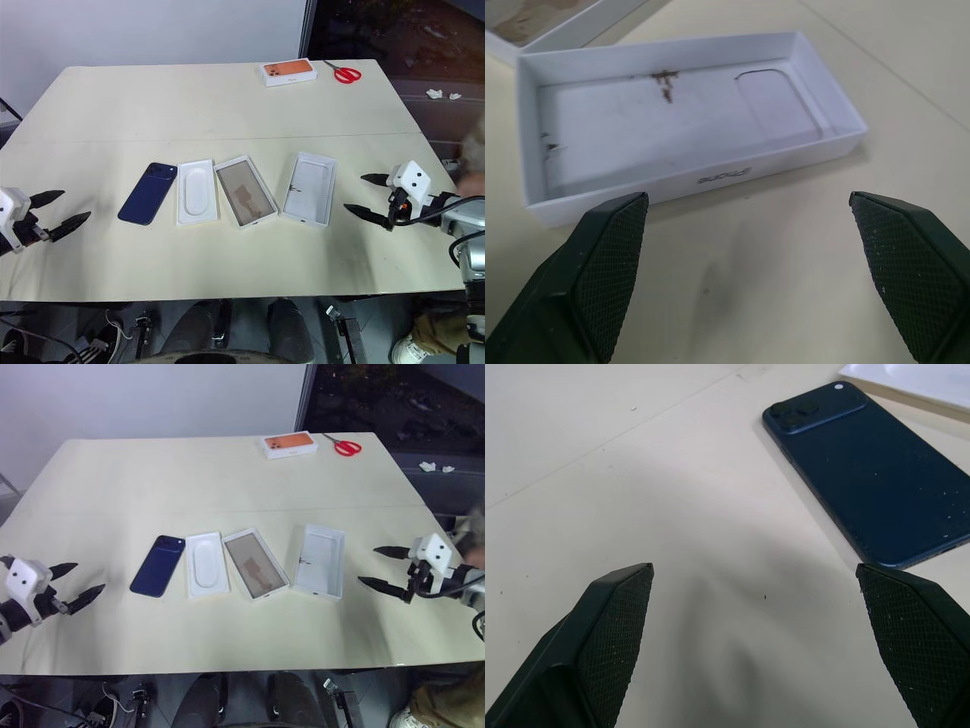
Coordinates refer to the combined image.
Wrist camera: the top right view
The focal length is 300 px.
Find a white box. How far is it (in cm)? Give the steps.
Position in the image: (690, 121)
Edge pixels: (520, 141), (853, 108)
Size in pixels = sqrt((853 - 520)^2 + (141 - 108)^2) = 335 px
Real size: about 20.9 cm
Depth = focal length * real size / size in pixels = 300 * 20.9 / 335 = 18.7 cm
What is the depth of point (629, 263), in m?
0.082
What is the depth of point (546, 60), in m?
0.172
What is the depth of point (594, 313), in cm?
6.2
